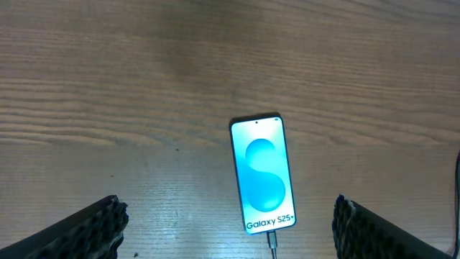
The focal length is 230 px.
Relative to the jaws, the side-to-side position of the phone is 4.0 centimeters right.
In the pointing direction, the distance still to close between the jaws and the phone is 19.8 centimeters.
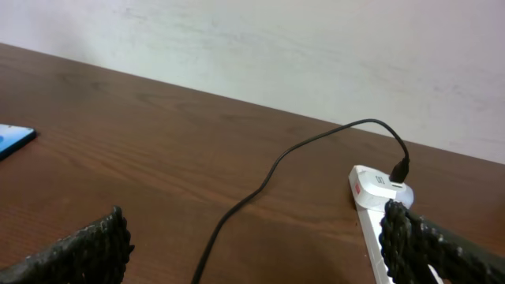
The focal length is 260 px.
Relative to the jaws, the side-to-side position of the phone is 33.6 centimeters left.
In the pointing direction, the distance still to close between the jaws and the white adapter at [372, 188] is 19.6 centimeters.
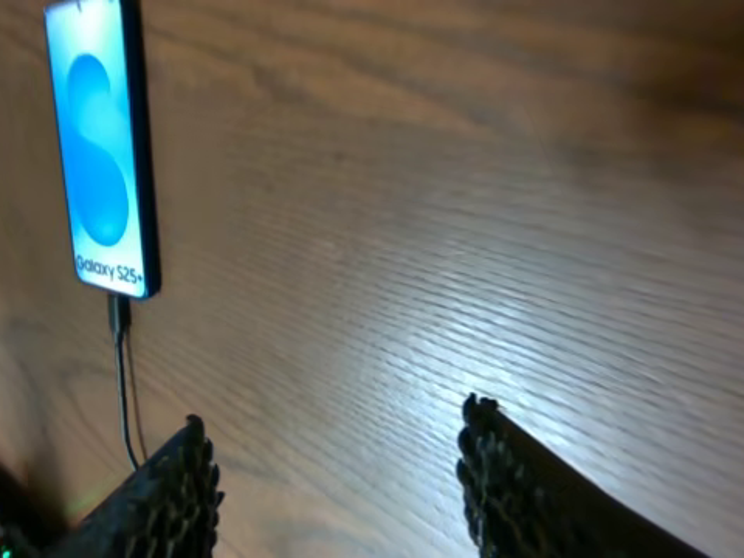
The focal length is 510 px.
Relative to the jaws, the side-to-side position of the phone is 11.5 centimeters left.
In the pointing direction, the distance still to close between the jaws and the phone is 20.7 centimeters.
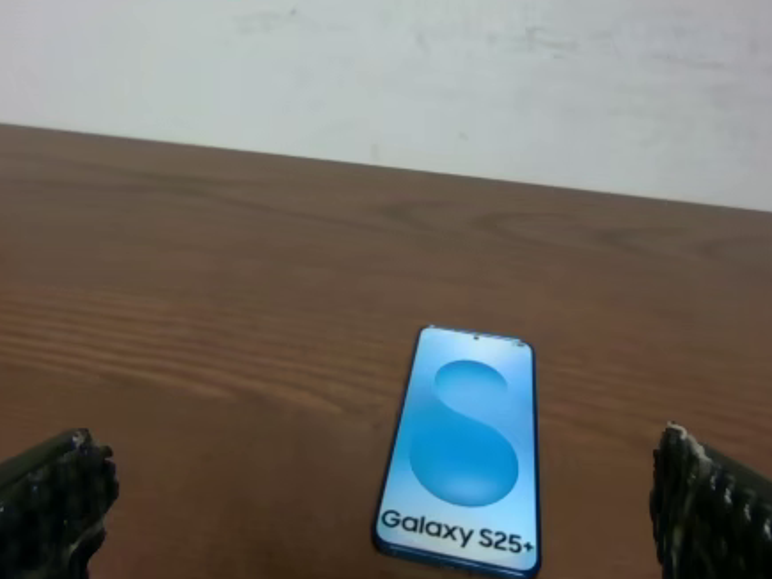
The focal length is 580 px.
Relative to the jaws, the side-to-side position of the phone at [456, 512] is 3.2 centimeters right.
In the pointing direction, the distance still to close between the jaws and the phone is 11.7 centimeters.
